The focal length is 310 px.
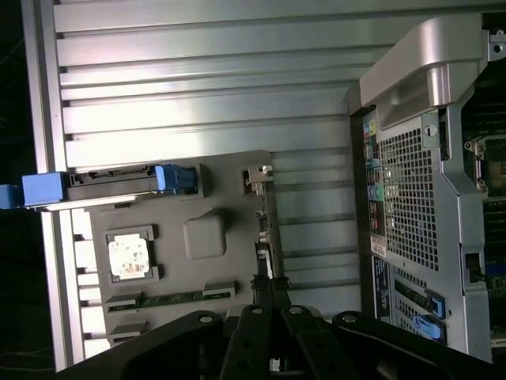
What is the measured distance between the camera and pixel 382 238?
32.7 centimetres

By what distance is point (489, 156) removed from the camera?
355 mm

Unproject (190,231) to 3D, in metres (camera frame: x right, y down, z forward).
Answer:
(-0.045, 0.027, 0.225)

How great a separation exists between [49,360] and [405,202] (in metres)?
1.51

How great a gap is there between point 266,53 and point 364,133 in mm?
149

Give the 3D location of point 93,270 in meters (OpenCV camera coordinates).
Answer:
(-0.192, 0.093, 0.374)

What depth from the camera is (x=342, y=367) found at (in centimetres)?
7.3

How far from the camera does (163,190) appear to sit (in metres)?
0.21

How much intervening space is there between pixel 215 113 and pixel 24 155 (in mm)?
1183

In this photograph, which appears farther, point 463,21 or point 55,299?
point 55,299

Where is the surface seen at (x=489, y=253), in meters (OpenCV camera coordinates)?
(0.276, 0.069, 0.357)

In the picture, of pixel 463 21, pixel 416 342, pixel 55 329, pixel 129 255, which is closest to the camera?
pixel 416 342

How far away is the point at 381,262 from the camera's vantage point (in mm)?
358

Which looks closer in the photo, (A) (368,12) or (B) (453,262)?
(B) (453,262)

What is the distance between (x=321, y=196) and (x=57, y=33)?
37.1cm

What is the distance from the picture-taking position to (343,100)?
36.8 cm

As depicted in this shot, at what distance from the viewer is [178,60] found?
367 mm

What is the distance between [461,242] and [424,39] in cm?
13.9

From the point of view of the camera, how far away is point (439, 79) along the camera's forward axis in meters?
0.21

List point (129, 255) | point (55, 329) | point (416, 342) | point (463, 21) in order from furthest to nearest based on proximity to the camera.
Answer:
point (55, 329), point (129, 255), point (463, 21), point (416, 342)

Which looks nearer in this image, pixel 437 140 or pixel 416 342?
pixel 416 342

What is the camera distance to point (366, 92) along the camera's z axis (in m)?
0.30

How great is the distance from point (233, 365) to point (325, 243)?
314mm
